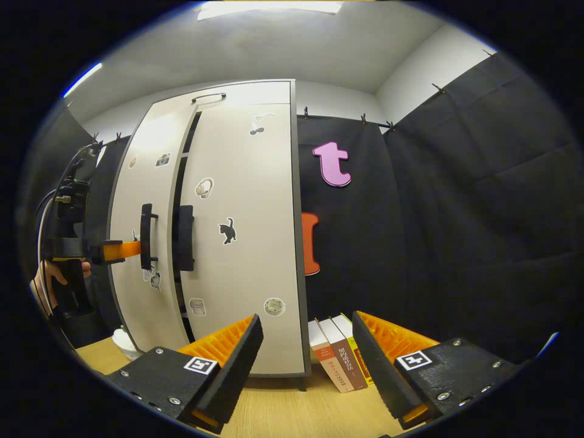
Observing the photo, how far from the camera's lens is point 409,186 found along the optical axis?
0.845 m

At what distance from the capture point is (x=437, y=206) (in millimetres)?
664

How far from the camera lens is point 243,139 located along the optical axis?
16.34 inches

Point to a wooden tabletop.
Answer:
[289,413]

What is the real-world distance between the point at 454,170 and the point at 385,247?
1.712ft

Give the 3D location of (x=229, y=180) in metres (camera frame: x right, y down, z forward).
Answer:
(-0.135, -0.094, 0.393)

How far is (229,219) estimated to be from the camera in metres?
0.379

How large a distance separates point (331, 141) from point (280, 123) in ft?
2.093

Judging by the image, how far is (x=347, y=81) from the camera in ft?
5.279

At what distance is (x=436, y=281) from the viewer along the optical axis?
61.5 cm

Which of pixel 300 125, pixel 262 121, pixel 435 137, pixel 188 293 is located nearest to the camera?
pixel 188 293

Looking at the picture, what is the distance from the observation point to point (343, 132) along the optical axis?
3.290 ft

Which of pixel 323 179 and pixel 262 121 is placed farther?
pixel 323 179

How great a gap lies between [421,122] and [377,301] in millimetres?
1044

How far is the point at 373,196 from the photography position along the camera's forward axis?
0.908 m

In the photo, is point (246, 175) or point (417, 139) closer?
point (246, 175)

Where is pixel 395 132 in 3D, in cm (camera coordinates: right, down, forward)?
(62.3, -60.9, 95.0)

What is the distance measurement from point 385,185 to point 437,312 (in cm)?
75.4
